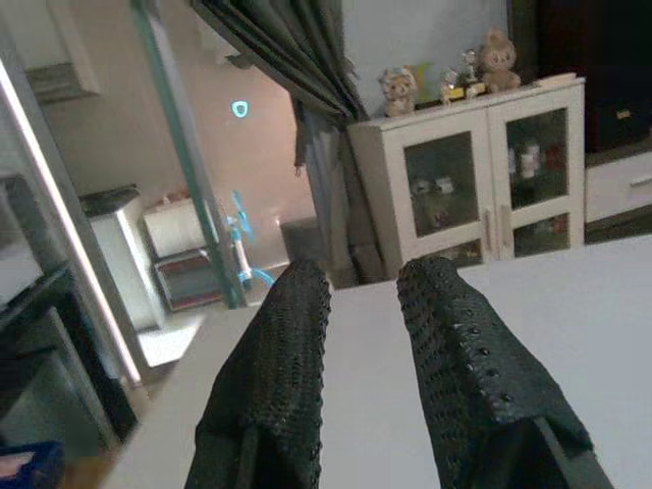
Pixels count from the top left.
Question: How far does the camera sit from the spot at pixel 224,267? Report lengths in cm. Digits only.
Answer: 137.4

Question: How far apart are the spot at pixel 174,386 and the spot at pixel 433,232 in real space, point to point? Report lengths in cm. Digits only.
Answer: 89.3

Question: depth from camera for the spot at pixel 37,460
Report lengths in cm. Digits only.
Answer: 77.1

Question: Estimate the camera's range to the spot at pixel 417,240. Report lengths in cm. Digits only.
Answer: 118.6

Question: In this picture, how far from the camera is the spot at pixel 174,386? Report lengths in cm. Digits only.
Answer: 48.5

